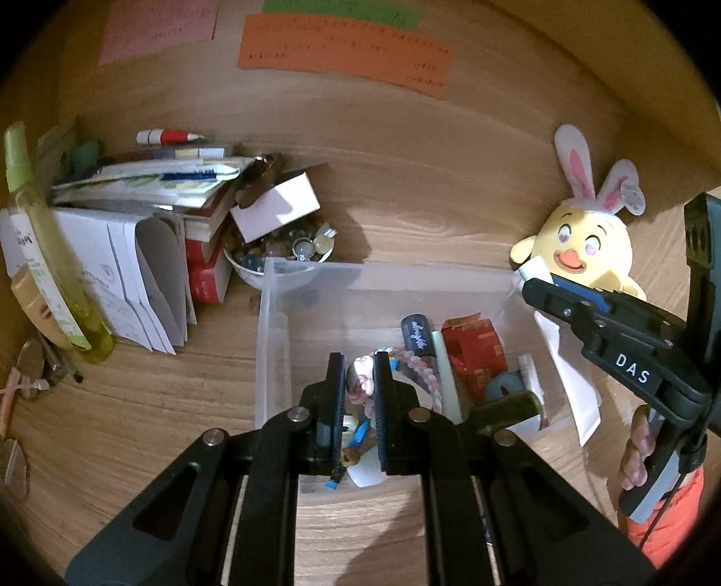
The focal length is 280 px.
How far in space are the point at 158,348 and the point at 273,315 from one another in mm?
125

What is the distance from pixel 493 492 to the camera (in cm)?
5.3

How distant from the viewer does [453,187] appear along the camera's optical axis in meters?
0.306

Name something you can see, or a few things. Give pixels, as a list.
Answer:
- clear bin (271, 343)
- braided cord (422, 368)

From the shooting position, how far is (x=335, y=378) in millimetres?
100

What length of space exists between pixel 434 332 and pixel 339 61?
10.93 inches

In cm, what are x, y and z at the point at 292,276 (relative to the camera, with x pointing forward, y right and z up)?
(20.8, -5.2, 1.2)

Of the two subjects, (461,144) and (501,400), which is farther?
(461,144)

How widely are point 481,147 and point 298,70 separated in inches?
8.57

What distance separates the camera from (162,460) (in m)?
0.134

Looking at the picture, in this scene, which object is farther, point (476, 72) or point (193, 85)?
point (476, 72)

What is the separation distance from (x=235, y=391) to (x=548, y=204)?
0.457 meters

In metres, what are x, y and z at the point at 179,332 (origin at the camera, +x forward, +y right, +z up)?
(0.202, -0.156, -0.036)

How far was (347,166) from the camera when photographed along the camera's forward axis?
0.273m

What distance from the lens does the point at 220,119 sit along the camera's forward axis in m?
0.211

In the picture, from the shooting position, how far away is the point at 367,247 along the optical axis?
1.137 ft

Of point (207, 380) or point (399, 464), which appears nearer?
point (399, 464)

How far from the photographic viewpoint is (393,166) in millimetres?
281
